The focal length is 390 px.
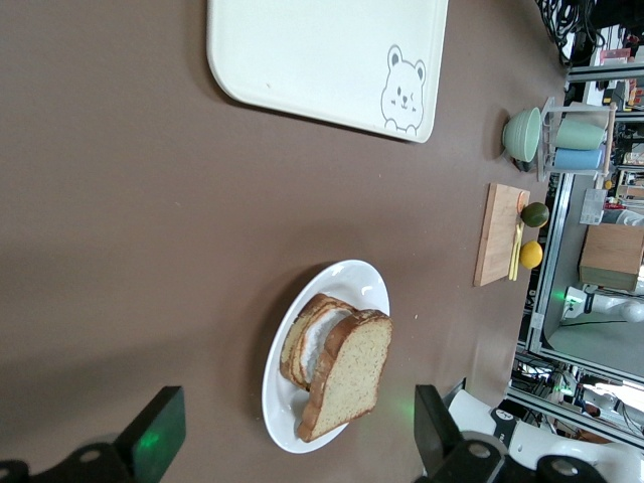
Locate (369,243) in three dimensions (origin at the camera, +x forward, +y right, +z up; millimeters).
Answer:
(517, 59, 4)

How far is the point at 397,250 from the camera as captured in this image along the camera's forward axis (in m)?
0.585

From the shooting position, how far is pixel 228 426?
0.378 m

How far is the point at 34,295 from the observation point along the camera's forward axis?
0.232 m

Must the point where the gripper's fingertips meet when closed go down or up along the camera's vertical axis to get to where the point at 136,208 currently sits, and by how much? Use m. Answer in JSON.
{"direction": "up", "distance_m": 0.088}

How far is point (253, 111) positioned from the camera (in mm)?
333

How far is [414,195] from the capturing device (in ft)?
1.944

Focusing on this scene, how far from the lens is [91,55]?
233 millimetres

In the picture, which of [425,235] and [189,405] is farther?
[425,235]

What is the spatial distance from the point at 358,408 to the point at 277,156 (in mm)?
299

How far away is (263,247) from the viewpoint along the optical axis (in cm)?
37.0

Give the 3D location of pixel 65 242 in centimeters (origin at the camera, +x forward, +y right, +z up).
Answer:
(24.0, -16.1, 0.2)

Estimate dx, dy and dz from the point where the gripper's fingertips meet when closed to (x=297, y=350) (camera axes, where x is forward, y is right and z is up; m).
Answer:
(0.229, -0.018, -0.043)

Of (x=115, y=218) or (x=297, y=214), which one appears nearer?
(x=115, y=218)

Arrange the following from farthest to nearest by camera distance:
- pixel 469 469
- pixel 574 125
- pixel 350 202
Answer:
pixel 574 125 → pixel 350 202 → pixel 469 469

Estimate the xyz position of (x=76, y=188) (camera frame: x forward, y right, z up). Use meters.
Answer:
(0.240, -0.154, 0.036)

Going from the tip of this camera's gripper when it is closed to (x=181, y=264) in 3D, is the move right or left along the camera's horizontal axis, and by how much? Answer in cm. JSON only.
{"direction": "left", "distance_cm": 10.3}

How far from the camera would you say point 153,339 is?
29.8 cm

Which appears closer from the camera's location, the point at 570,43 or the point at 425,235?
the point at 425,235

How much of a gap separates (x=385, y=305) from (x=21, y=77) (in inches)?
16.58

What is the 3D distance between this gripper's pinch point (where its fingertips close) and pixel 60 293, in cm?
17.7

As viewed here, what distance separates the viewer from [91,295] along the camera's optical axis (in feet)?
0.842

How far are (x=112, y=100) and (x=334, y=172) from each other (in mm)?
238

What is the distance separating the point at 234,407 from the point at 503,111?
32.10 inches

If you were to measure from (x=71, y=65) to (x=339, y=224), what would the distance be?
0.297 m

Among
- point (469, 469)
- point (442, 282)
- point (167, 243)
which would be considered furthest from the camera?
point (442, 282)

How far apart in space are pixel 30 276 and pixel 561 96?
1.547 m
